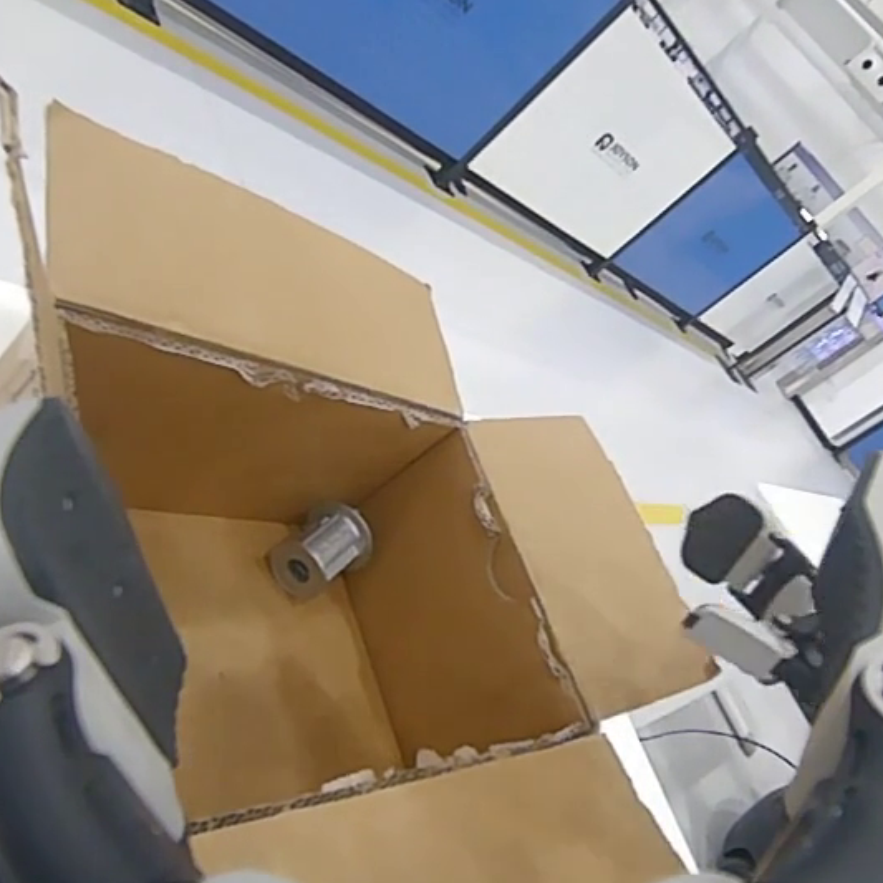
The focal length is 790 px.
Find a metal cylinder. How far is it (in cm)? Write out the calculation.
Location: (332, 542)
Endpoints: (277, 579), (364, 518)
Size in the image = √((364 - 277)² + (579 - 518)²) = 106 px
True size ≈ 7.5 cm
Depth = focal length · true size / size in the image = 790 · 7.5 / 106 = 55.9 cm
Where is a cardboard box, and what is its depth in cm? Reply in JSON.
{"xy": [250, 371], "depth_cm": 44.7}
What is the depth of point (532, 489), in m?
0.551
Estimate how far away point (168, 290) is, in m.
0.410
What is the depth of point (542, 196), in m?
3.704
